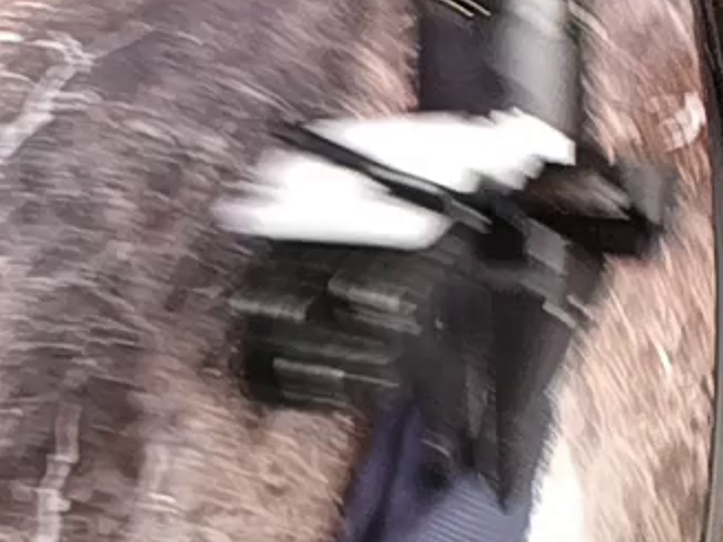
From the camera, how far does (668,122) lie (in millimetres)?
405

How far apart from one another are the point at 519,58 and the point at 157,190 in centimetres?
17.9

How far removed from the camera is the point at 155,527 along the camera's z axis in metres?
0.23

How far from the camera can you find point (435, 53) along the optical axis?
200mm

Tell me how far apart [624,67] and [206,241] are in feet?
0.92

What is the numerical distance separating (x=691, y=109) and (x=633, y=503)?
25.3 centimetres

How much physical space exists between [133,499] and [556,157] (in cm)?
17.0

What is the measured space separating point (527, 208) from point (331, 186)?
55 millimetres

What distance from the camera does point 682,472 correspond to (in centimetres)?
28.1

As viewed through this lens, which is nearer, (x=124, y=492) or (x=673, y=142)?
(x=124, y=492)

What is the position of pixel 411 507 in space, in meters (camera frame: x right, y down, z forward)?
(0.016, 0.070, 0.219)

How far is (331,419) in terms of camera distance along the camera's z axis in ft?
0.87

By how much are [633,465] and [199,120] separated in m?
0.24

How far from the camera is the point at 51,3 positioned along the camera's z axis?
0.37m

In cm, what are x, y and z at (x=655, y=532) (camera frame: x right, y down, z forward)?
(11.5, 9.6, 26.4)

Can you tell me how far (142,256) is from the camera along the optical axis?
29.1 centimetres

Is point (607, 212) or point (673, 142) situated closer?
point (607, 212)

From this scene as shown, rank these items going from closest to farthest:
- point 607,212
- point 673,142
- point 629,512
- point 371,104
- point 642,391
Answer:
point 607,212 < point 629,512 < point 642,391 < point 371,104 < point 673,142

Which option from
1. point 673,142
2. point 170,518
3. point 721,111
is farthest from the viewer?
point 721,111

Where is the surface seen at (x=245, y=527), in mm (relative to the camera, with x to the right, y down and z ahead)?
(-37, 85, 238)

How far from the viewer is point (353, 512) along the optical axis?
0.794ft

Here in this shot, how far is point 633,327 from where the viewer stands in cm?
31.7
